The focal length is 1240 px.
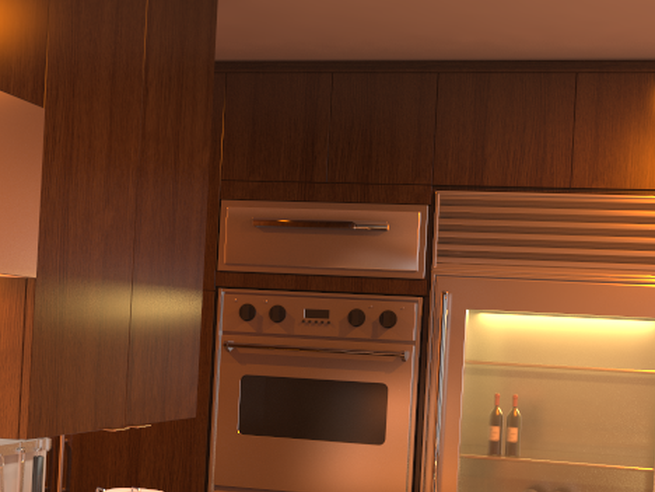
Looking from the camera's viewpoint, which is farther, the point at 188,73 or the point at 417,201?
the point at 417,201

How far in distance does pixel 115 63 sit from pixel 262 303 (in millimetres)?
1910

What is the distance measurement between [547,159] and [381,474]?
123cm

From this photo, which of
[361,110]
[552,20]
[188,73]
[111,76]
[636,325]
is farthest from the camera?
[361,110]

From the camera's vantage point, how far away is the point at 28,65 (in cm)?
231

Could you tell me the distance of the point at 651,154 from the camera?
4.18 metres

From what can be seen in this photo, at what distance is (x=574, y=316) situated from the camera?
4.19 m

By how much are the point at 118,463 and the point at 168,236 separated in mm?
1848

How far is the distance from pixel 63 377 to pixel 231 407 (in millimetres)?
2042

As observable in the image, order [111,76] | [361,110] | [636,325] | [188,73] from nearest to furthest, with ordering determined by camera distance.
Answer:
1. [111,76]
2. [188,73]
3. [636,325]
4. [361,110]

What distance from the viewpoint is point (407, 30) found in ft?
13.2

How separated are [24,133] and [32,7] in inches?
9.2

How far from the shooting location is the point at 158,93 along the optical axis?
289 cm

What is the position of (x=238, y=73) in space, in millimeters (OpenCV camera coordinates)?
(-322, -621, 4576)

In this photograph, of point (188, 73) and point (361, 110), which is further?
point (361, 110)

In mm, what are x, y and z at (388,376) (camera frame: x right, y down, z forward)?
(213, 456, 4326)

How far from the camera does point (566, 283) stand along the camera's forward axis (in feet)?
13.7

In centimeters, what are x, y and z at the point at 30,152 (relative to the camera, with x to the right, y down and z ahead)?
(-55, -17, 231)

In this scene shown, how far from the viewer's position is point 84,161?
99.6 inches

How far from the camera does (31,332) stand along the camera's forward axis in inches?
91.9

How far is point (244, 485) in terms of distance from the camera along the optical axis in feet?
14.5

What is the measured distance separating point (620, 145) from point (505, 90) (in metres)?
0.44
